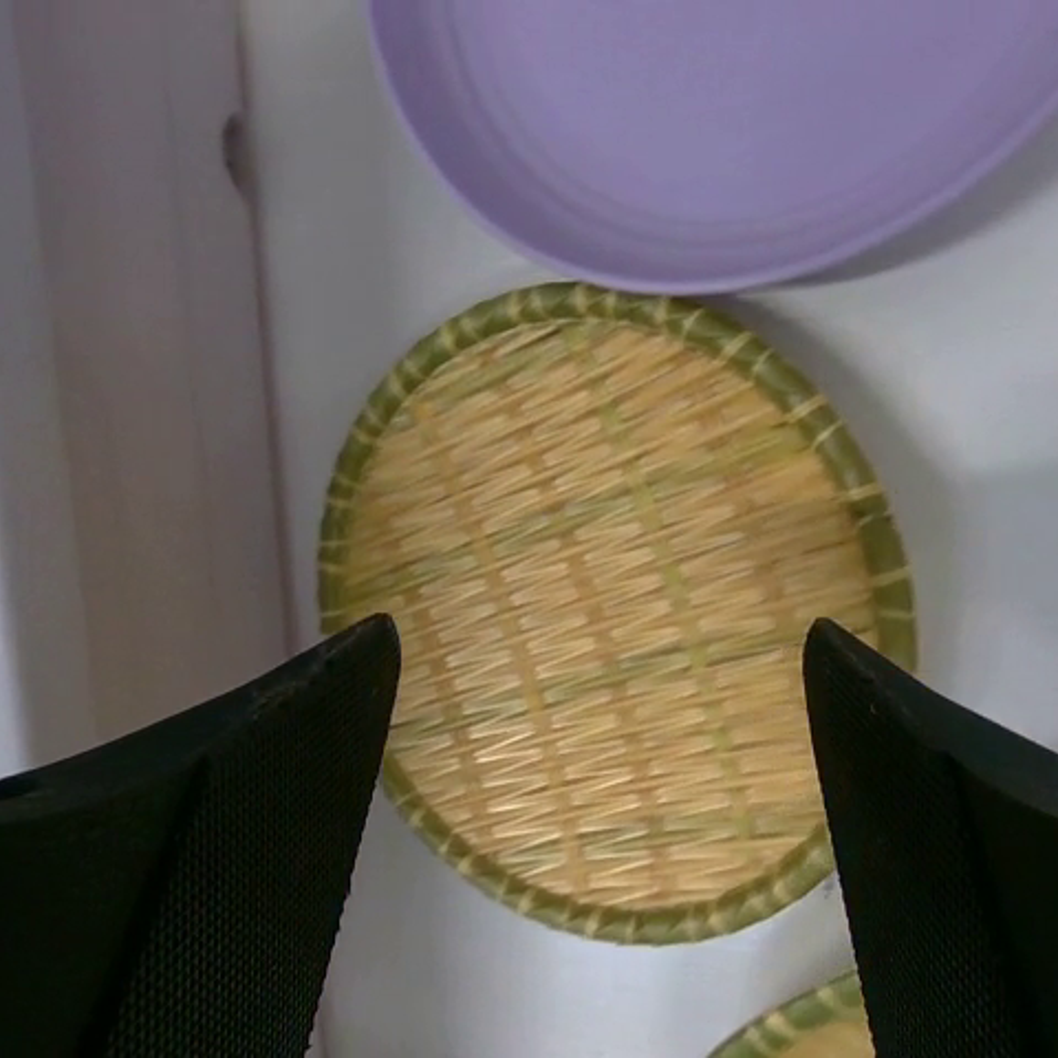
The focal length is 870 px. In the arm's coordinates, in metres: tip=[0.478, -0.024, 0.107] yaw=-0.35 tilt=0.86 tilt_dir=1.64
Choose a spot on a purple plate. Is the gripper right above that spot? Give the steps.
Purple plate: at (660, 144)
Going straight down, the gripper lands at: (739, 572)
Error right in the picture ≈ -0.024 m
Error up in the picture ≈ 0.107 m
Picture right, in the arm's axes = (cos(yaw), sin(yaw)) = (cos(-0.35), sin(-0.35)) = (0.939, -0.343)
Picture up, in the arm's axes = (-sin(yaw), cos(yaw)) = (0.343, 0.939)
Move = error right * picture right + error up * picture up = -0.024 * (0.939, -0.343) + 0.107 * (0.343, 0.939) = (0.014, 0.109) m
New position = tip + move = (0.478, -0.024) + (0.014, 0.109) = (0.492, 0.085) m
Distance to move = sqrt(0.014^2 + 0.109^2) = 0.110 m
Lined up (within 0.02 m)? 0.110 >= 0.02, so no
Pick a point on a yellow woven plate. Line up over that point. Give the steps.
Yellow woven plate: at (600, 505)
Going straight down, the gripper lands at: (739, 572)
Error right in the picture ≈ -0.040 m
Error up in the picture ≈ 0.015 m
Picture right, in the arm's axes = (cos(yaw), sin(yaw)) = (cos(-0.35), sin(-0.35)) = (0.939, -0.343)
Picture up, in the arm's axes = (-sin(yaw), cos(yaw)) = (0.343, 0.939)
Move = error right * picture right + error up * picture up = -0.040 * (0.939, -0.343) + 0.015 * (0.343, 0.939) = (-0.032, 0.028) m
New position = tip + move = (0.478, -0.024) + (-0.032, 0.028) = (0.446, 0.004) m
Distance to move = sqrt((-0.032)^2 + 0.028^2) = 0.043 m
Lined up before the move (within 0.02 m)? 0.043 >= 0.02, so no
